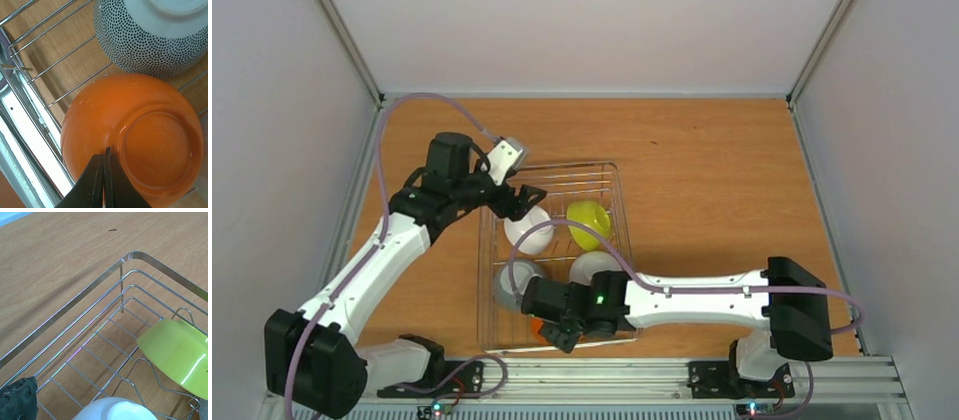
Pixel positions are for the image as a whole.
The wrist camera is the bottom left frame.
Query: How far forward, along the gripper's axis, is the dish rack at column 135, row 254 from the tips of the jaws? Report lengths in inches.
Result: 9.0 inches from the fingertips.
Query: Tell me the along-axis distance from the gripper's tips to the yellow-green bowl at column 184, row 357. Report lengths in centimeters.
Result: Estimated 10.5 centimeters.
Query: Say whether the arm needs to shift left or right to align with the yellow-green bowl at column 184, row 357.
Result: Right, I think.
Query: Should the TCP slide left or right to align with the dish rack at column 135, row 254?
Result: Right, as far as I can tell.
